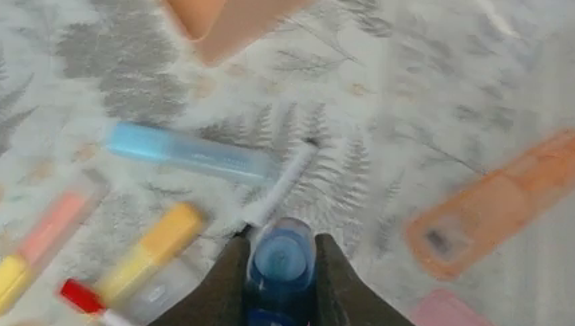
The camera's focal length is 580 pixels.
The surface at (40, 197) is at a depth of 41.4 cm.
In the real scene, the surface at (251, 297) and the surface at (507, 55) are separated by 34.0 cm, point to point.
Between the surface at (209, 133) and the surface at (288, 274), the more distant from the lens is the surface at (209, 133).
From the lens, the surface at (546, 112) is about 38.8 cm away.
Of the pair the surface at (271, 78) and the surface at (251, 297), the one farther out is the surface at (271, 78).
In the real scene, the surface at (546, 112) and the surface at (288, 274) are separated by 32.5 cm, point to point.
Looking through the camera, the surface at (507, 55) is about 40.3 cm away.
